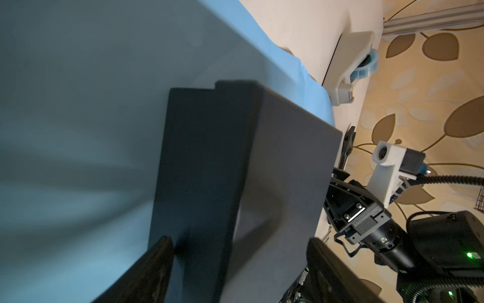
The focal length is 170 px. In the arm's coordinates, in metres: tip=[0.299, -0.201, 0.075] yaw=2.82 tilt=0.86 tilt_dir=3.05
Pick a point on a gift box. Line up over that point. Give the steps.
Gift box: at (236, 170)
Where the gripper would land: (240, 248)
Error right in the image ≈ -0.007 m
Error up in the image ≈ 0.047 m
Image right, in the arm's axes = (cos(yaw), sin(yaw)) = (cos(2.82), sin(2.82)) = (-0.949, 0.316)
Image up, in the arm's axes = (-sin(yaw), cos(yaw)) = (-0.316, -0.949)
Move = error right × image right + error up × image up = -0.007 × (-0.949, 0.316) + 0.047 × (-0.316, -0.949) = (-0.008, -0.047) m
Target = tip + move = (0.299, -0.201) + (-0.008, -0.047) = (0.291, -0.248) m
Distance to move = √((-0.008)² + (-0.047)²) = 0.048 m
Lined up already (within 0.02 m)? 0.048 ≥ 0.02, so no
